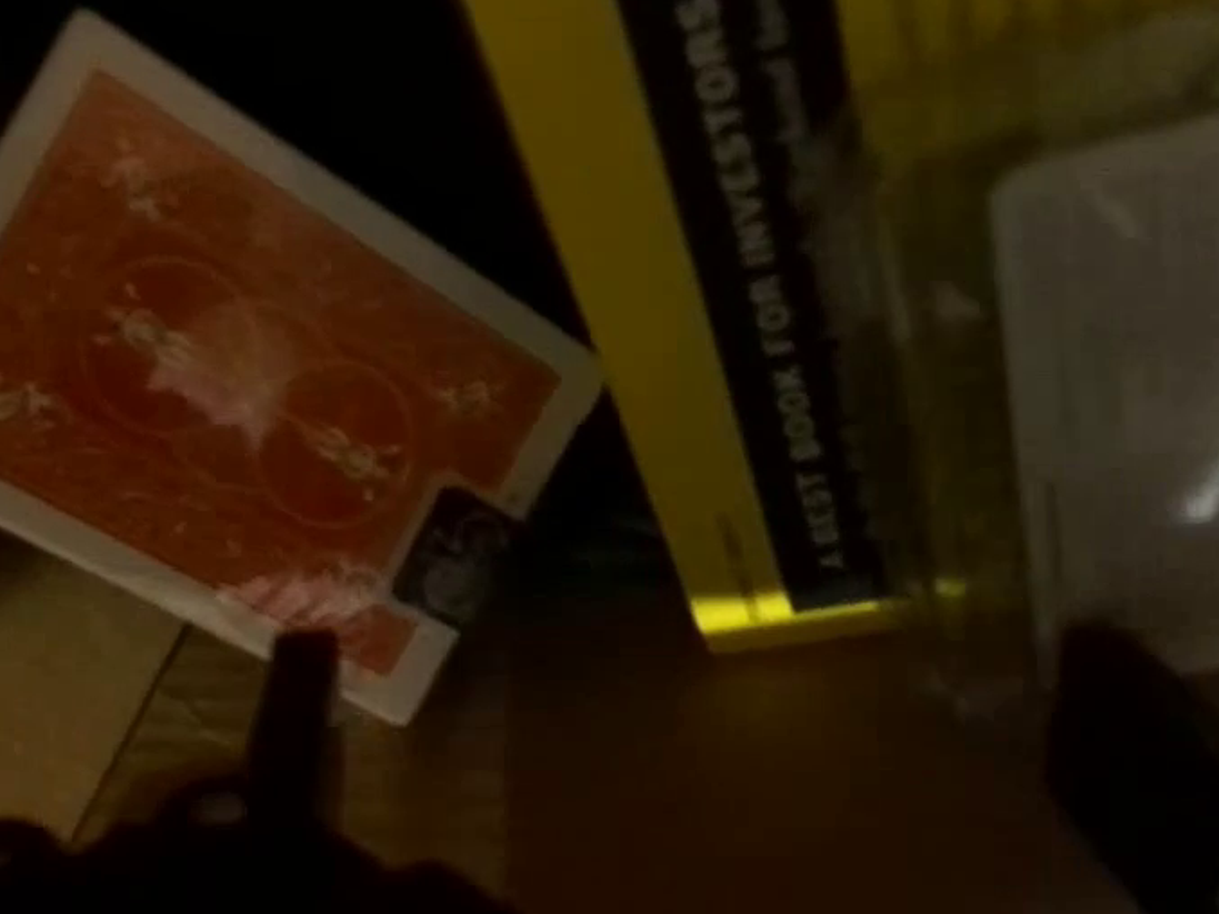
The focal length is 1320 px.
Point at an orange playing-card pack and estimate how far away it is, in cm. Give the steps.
Pixel: (213, 358)
Opposite edges: (119, 585), (346, 186)
Size in the image = √((346 − 119)² + (585 − 186)²) = 459 px
Physical size ≈ 6.5 cm
Depth = focal length × physical size ÷ size in the image = 1320 × 6.5 ÷ 459 = 18.7 cm
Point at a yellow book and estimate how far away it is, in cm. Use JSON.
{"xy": [679, 358], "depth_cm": 15.3}
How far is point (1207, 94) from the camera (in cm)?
12.3
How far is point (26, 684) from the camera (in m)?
0.22
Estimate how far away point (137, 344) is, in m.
0.18
